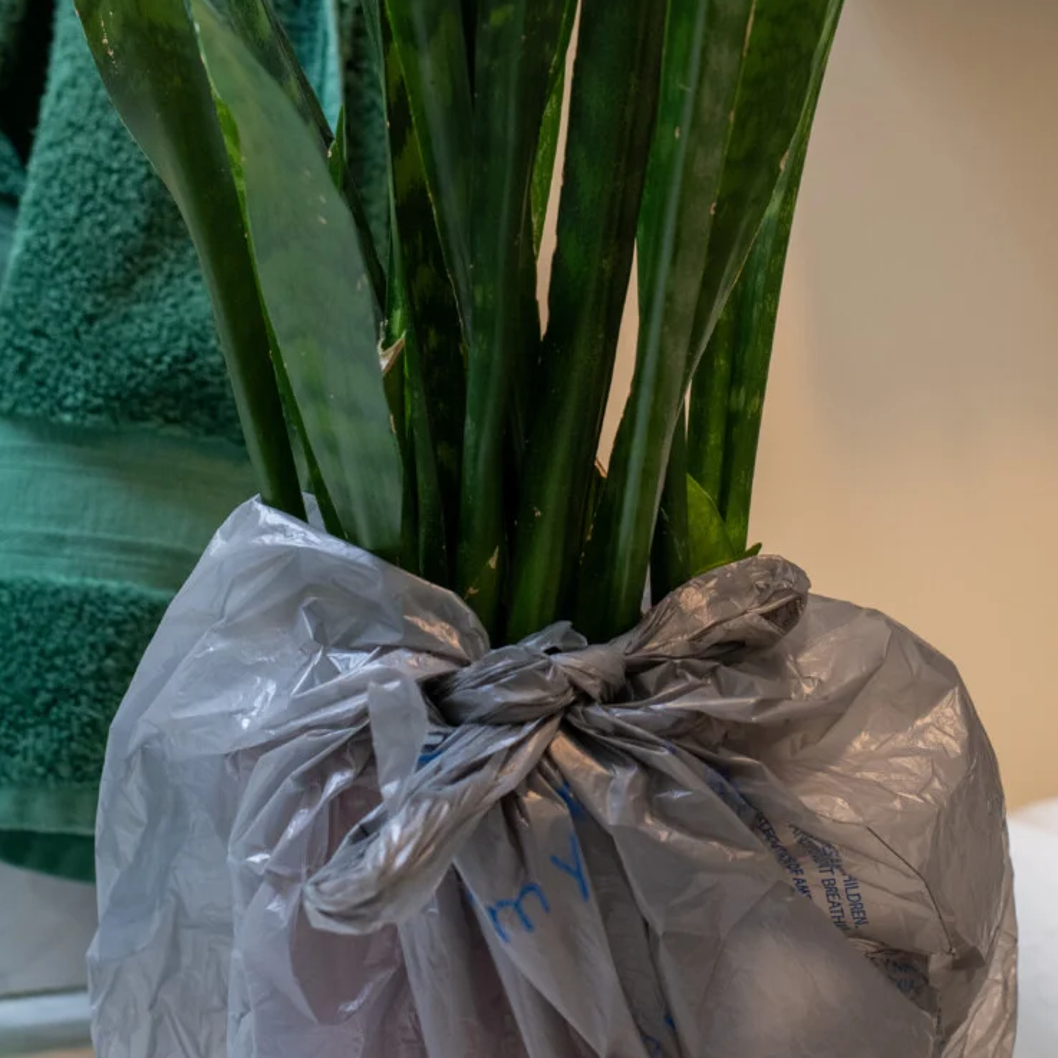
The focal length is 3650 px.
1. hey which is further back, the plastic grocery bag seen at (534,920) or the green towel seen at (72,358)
the green towel
